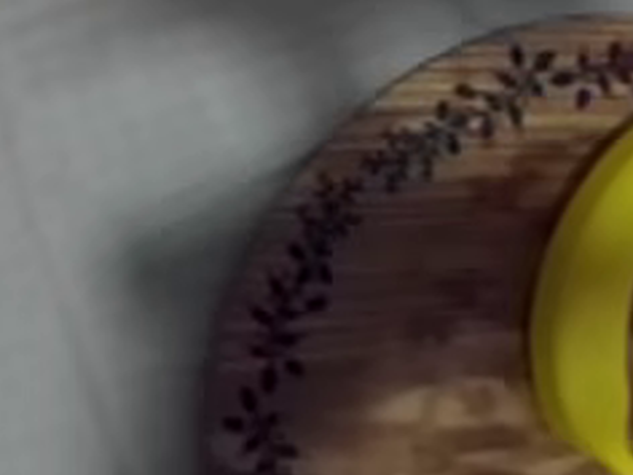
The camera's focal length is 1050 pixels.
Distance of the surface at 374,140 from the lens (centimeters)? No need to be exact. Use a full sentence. From the viewpoint of this photo, the surface at 374,140 is 36 cm away.
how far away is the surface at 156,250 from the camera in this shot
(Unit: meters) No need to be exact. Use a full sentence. From the lens, the surface at 156,250 is about 0.37 m away.
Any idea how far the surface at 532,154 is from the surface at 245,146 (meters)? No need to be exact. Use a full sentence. From the surface at 532,154 to the surface at 245,146 it is 0.10 m.
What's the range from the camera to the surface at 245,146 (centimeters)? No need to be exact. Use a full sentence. Along the camera's viewing axis, the surface at 245,146 is 37 cm out.
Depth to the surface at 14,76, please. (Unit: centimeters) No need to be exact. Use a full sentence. The depth of the surface at 14,76 is 37 cm.
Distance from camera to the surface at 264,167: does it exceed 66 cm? no
